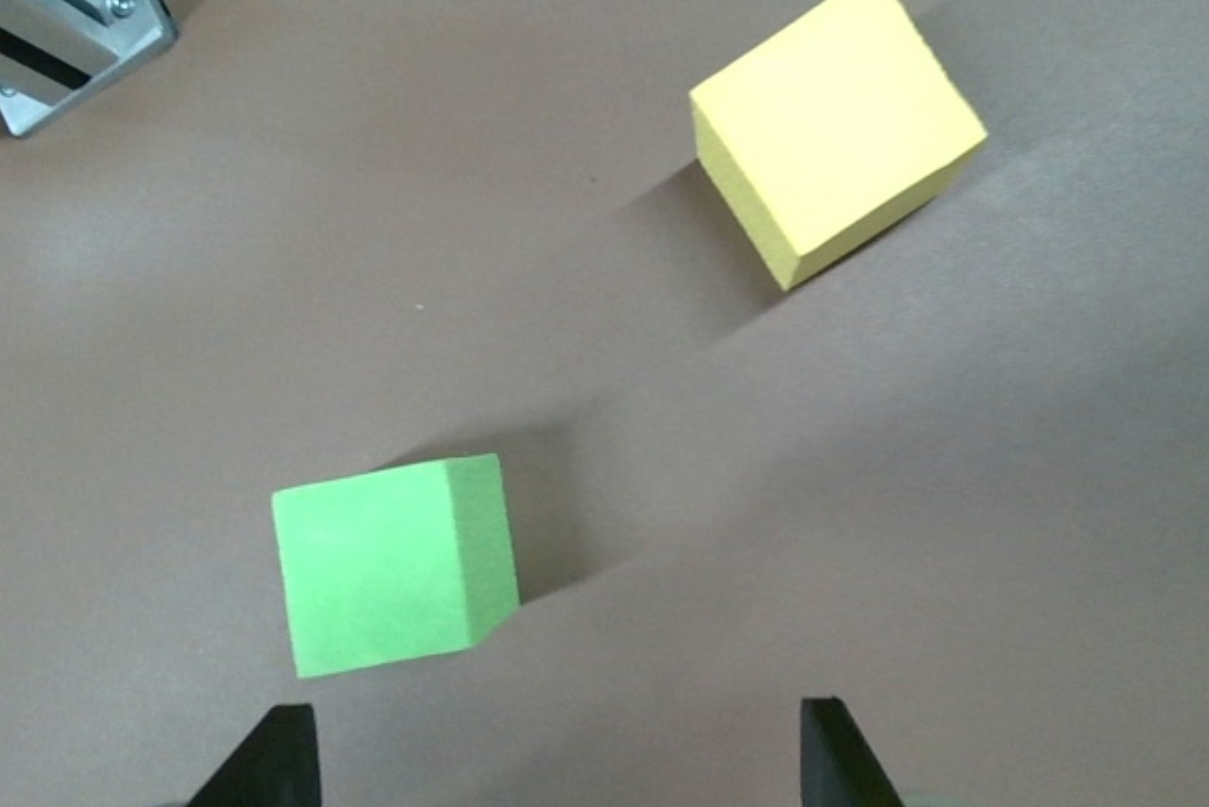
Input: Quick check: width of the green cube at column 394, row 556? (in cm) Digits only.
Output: 7.8
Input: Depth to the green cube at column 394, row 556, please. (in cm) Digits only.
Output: 25.3
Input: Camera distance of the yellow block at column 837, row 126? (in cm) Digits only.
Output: 23.6
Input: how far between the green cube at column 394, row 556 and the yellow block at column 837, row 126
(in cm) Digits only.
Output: 18.4
